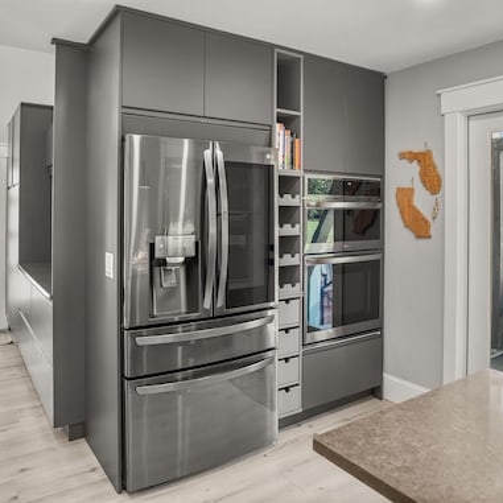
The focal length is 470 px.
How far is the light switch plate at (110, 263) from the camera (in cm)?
242.0
